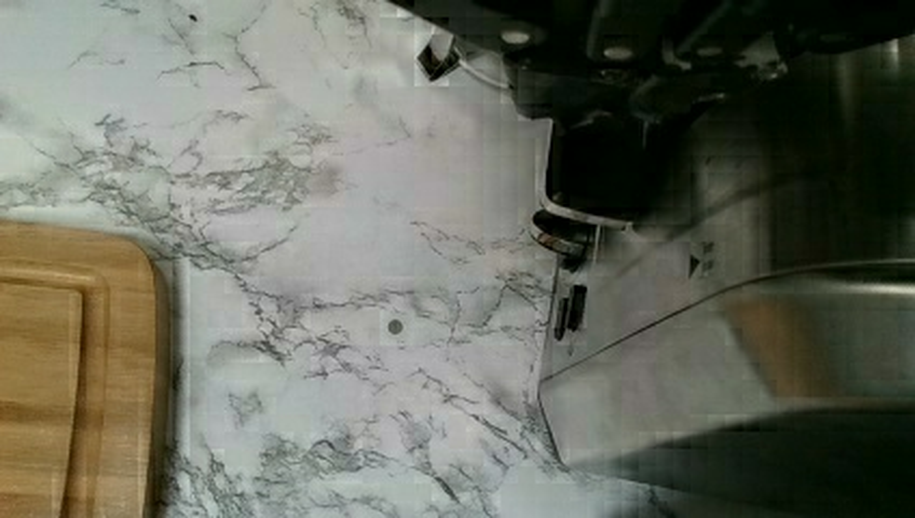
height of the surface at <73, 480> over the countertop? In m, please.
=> 0.018 m
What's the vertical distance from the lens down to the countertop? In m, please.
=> 0.273 m
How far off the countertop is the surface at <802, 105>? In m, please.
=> 0.167 m
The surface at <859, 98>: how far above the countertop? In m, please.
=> 0.175 m
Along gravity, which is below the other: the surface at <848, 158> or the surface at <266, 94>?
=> The surface at <266, 94>
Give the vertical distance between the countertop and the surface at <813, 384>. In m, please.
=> 0.159 m
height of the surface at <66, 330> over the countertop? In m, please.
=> 0.019 m
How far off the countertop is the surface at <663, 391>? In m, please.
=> 0.117 m
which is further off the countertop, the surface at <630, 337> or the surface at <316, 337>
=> The surface at <630, 337>
